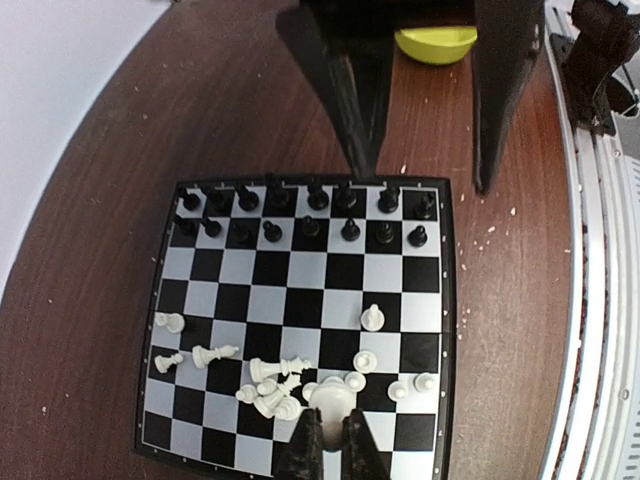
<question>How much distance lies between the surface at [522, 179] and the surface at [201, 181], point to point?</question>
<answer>33.3 cm</answer>
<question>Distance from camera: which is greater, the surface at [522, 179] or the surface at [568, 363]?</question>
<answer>The surface at [522, 179]</answer>
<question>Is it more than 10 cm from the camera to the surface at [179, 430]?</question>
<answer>Yes</answer>
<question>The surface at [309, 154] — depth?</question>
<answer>34.1 cm</answer>
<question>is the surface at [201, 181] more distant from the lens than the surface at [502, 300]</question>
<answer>Yes</answer>
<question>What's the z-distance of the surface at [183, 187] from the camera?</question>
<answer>29.8 cm</answer>
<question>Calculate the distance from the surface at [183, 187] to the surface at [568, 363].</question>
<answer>39.4 cm</answer>
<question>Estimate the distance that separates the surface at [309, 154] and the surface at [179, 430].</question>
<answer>29.5 cm</answer>
